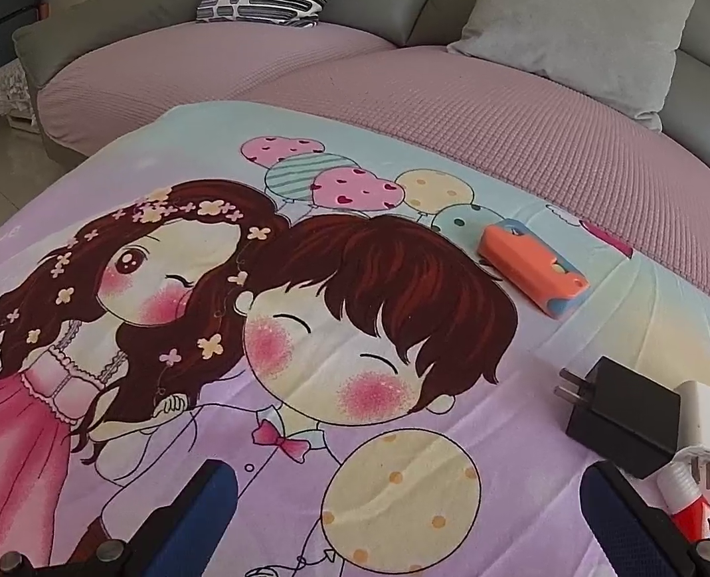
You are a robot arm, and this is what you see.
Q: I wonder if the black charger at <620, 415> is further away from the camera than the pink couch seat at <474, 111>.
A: no
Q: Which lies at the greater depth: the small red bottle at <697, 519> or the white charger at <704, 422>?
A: the white charger
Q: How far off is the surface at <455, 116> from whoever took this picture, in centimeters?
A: 42.0 cm
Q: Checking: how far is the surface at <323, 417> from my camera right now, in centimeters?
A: 17.1 cm
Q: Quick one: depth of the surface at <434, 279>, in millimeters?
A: 225 mm
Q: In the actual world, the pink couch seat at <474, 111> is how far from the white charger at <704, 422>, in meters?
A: 0.402 m
